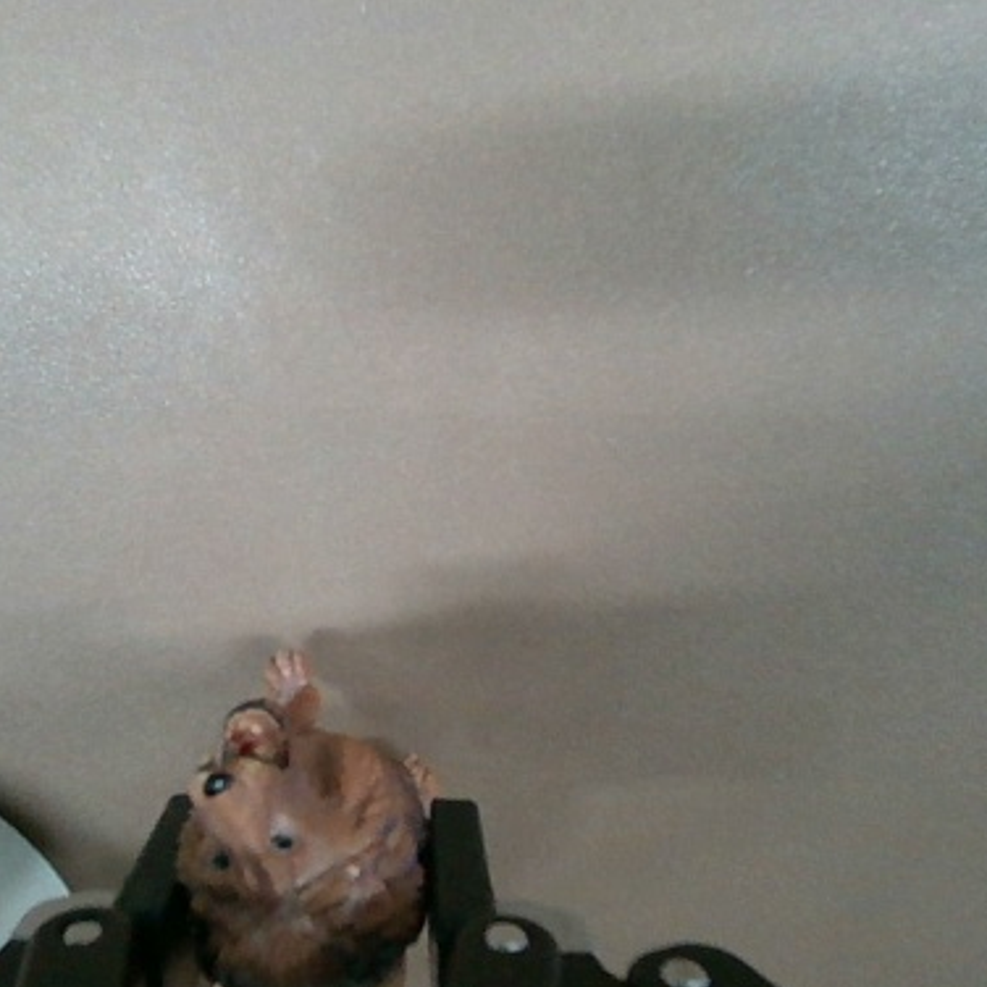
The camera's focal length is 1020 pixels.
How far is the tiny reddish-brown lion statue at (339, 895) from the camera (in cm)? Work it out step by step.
Physical span ≈ 3.0 cm
Endpoints: (186, 886), (424, 900)
Span in the image = √((424 - 186)² + (900 - 886)²) = 238 px
Depth = focal length · physical span / span in the image = 1020 · 3.0 / 238 = 12.9 cm
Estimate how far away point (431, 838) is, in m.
0.146
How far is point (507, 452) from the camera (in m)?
0.186
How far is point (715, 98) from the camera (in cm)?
16.9
